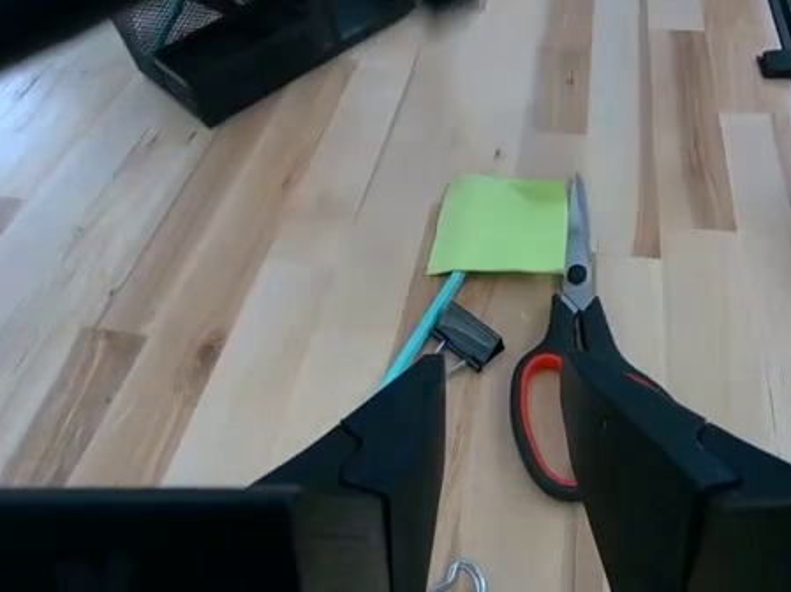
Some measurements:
I want to know the distance between the gripper fingertips and the small black clip located at <469, 339>. Answer: My estimate: 173 millimeters.
How far back from the lens is the teal pen located at <423, 339>? Answer: 291 millimeters.
How far must the fingertips go to be at the red-handled scissors located at <559, 332>? Answer: The red-handled scissors located at <559, 332> is 181 millimeters away.
